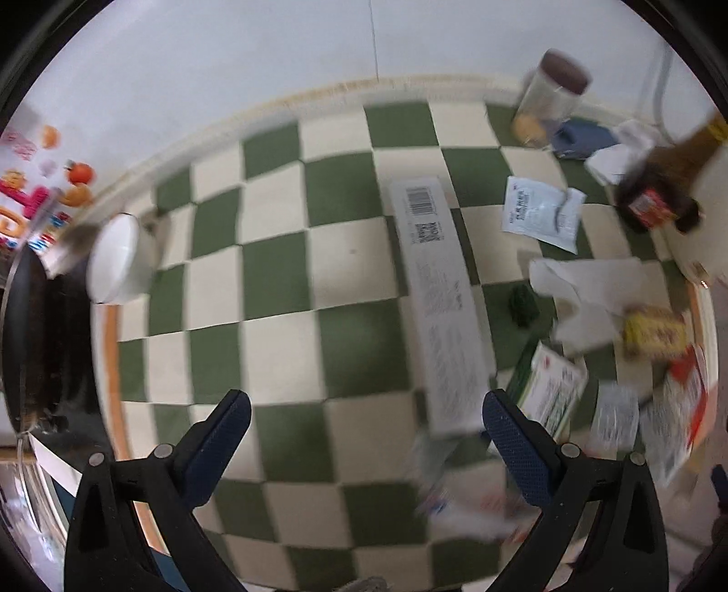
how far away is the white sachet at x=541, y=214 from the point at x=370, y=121 The vector from the point at x=370, y=121 to the white sachet at x=541, y=214 has a length of 23.2cm.
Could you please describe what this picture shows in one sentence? A two-fingered gripper is held over a green-and-white checkered surface with a long white box, small packets, crumpled tissues, a jar and a white bowl around it.
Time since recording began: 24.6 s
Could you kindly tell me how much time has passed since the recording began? 24.6 seconds have passed since the recording began.
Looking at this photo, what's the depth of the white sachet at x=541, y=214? In camera coordinates, the white sachet at x=541, y=214 has a depth of 25.7cm.
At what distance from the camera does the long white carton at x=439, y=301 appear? The estimated depth of the long white carton at x=439, y=301 from the camera is 24.7cm.
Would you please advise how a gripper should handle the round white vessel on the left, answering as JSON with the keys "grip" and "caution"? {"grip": "hold it gently by the rim or sides", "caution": "it may be breakable, so avoid squeezing hard or knocking it"}
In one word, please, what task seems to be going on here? Tidying
